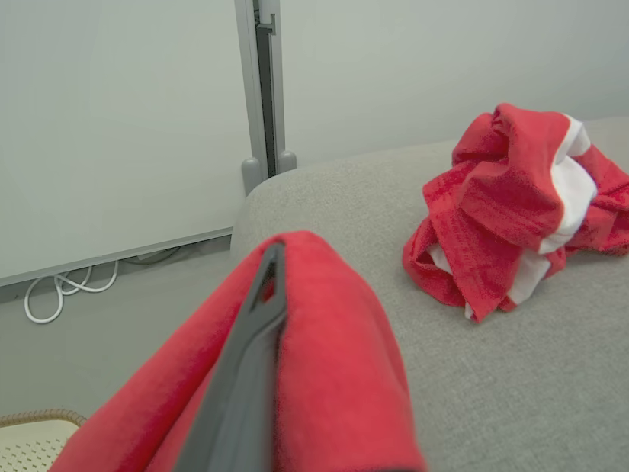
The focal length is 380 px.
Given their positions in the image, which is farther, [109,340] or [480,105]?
[480,105]

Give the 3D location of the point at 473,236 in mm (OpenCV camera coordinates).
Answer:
(103, 0, 248)

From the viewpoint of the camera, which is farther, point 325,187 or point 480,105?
point 480,105

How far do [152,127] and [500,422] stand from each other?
2.221 feet

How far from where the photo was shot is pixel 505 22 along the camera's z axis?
778 millimetres

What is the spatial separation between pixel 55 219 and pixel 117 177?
151 mm

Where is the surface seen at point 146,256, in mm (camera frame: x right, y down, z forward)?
(-410, 49, 883)

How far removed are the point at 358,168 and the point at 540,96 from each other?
2.373ft

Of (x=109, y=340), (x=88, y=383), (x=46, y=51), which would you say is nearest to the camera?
(x=46, y=51)

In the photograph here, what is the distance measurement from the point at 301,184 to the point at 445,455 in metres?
0.32

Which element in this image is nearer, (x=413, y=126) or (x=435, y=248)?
(x=435, y=248)

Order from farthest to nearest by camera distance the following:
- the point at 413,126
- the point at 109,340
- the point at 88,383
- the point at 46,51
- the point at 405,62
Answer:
the point at 413,126, the point at 405,62, the point at 109,340, the point at 88,383, the point at 46,51

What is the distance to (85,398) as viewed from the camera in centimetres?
60.1

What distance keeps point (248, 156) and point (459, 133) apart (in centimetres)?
51.5

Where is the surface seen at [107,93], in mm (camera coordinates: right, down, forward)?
(-351, -242, 608)

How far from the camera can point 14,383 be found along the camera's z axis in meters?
0.62

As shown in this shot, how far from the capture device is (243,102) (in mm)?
701

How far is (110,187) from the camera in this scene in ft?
2.29

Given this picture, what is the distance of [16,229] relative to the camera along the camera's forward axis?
0.68 meters

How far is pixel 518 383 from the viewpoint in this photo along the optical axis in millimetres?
230

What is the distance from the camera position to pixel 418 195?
0.40 metres

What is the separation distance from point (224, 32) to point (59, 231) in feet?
1.63

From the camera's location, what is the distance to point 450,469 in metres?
0.20
